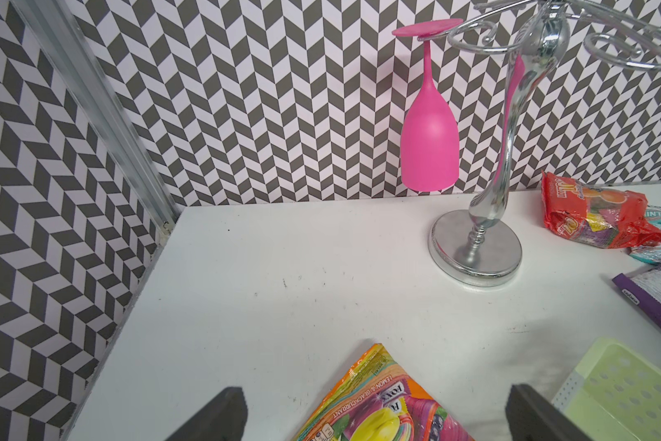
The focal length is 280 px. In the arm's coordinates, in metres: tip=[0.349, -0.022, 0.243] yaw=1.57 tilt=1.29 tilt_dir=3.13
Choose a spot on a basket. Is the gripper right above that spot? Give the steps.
Basket: at (643, 417)
Going straight down, the gripper lands: below the picture
Offset right in the picture ≈ 0.281 m
Offset up in the picture ≈ 0.048 m
Picture right, in the arm's axes = (cos(yaw), sin(yaw)) = (cos(1.57), sin(1.57)) = (0.001, 1.000)
Picture up, in the arm's axes = (-sin(yaw), cos(yaw)) = (-1.000, 0.001)
Move = offset right × picture right + offset up × picture up = 0.281 × (0.001, 1.000) + 0.048 × (-1.000, 0.001) = (-0.048, 0.281) m
Target = tip + move = (0.349, -0.022) + (-0.048, 0.281) = (0.301, 0.259) m
Length of the move = √((-0.048)² + 0.281²) = 0.285 m
Lined up (within 0.02 m)? 0.285 ≥ 0.02, so no
